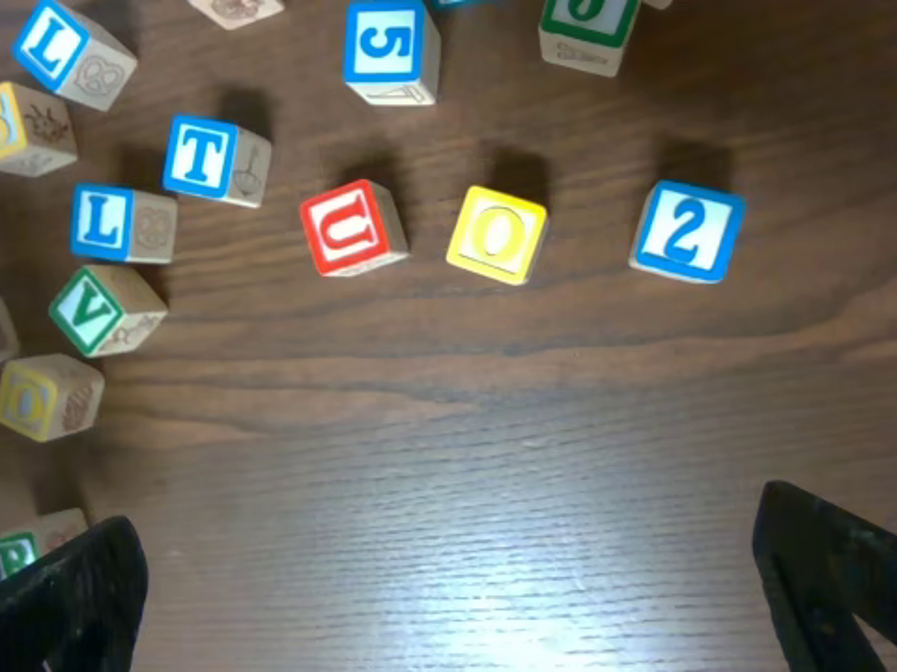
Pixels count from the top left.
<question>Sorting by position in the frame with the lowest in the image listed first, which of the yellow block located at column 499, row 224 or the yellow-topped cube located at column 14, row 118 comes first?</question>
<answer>the yellow block</answer>
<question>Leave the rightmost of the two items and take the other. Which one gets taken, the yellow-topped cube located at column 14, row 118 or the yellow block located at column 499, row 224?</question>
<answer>the yellow-topped cube</answer>
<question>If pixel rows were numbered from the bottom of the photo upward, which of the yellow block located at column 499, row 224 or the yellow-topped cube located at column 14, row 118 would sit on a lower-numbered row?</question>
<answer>the yellow block</answer>
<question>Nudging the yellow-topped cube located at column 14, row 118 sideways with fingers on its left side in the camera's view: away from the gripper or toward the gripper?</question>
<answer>toward the gripper</answer>
